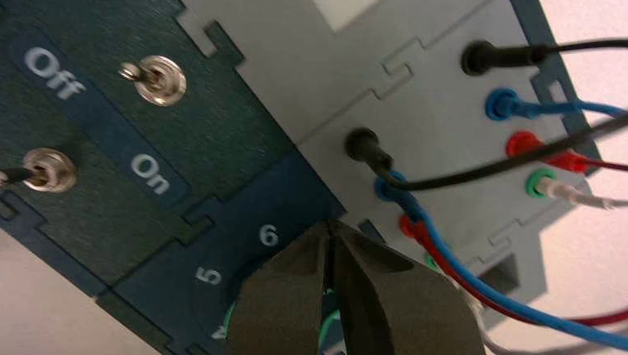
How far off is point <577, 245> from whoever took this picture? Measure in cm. 18.6 cm
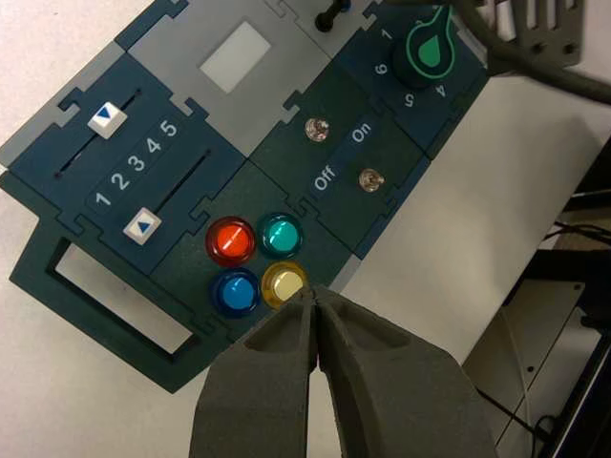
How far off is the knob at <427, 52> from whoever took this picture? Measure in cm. 30.6 cm
